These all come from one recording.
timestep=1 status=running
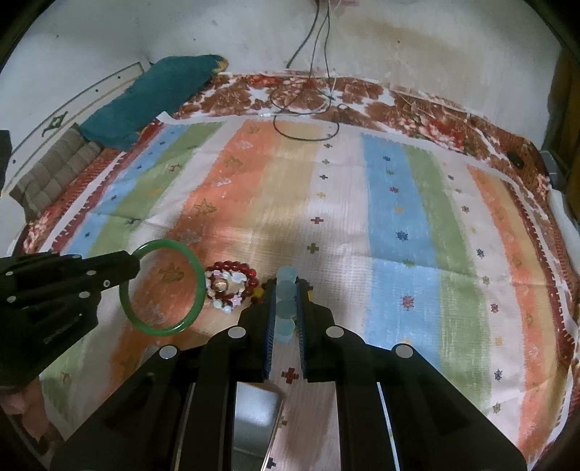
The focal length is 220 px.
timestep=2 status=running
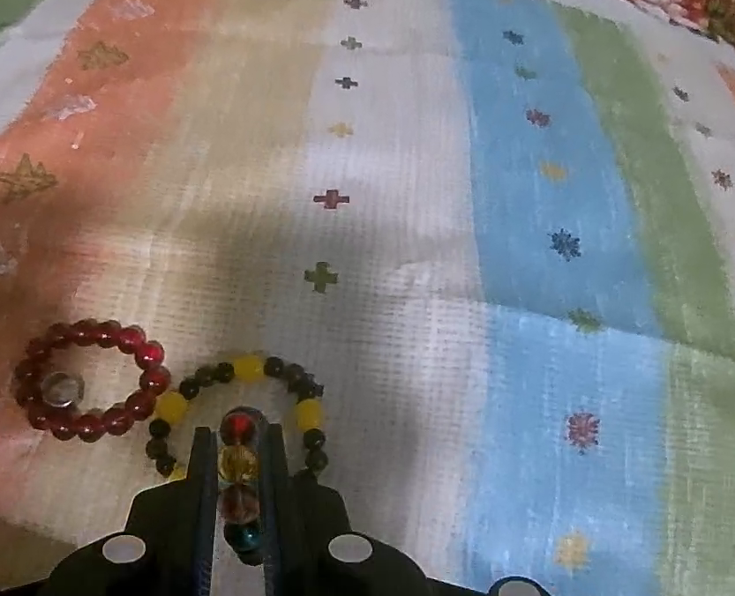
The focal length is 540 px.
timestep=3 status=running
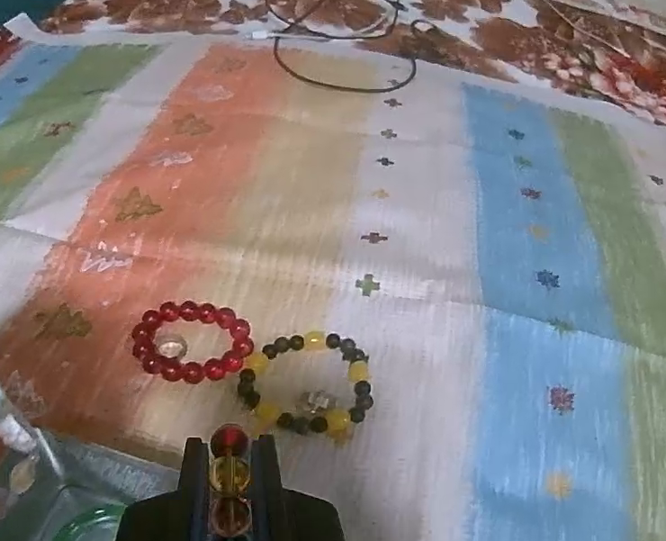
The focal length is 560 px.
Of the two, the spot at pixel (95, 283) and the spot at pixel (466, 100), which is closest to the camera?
spot at pixel (95, 283)
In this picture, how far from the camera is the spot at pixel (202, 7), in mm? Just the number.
760
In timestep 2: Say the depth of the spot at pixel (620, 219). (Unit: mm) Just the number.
331
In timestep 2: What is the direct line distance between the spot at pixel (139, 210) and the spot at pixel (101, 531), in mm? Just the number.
175
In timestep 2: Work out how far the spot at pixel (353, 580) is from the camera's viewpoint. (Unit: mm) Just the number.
73
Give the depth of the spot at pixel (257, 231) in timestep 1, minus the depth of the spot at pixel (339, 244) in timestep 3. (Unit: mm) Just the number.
-83
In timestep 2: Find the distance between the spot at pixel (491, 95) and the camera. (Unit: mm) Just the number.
377
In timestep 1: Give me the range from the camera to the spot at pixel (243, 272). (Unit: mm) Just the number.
296
